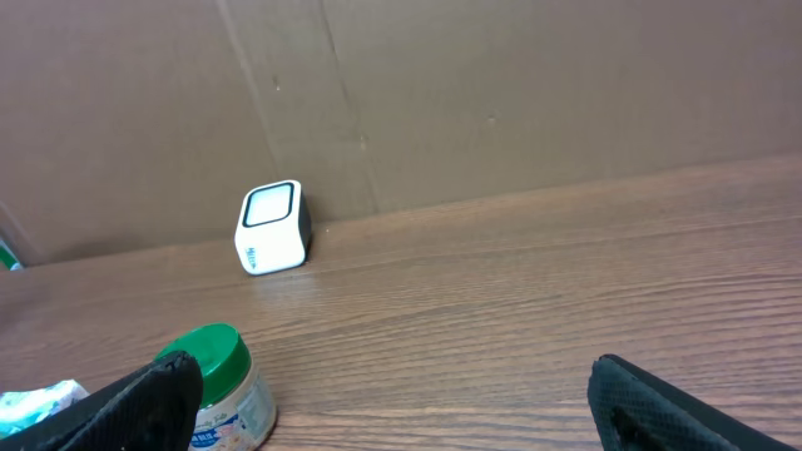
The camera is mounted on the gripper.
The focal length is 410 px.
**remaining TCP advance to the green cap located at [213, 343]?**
0.158 metres

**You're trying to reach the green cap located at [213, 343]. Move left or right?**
Left

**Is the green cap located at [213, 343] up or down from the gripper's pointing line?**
Down

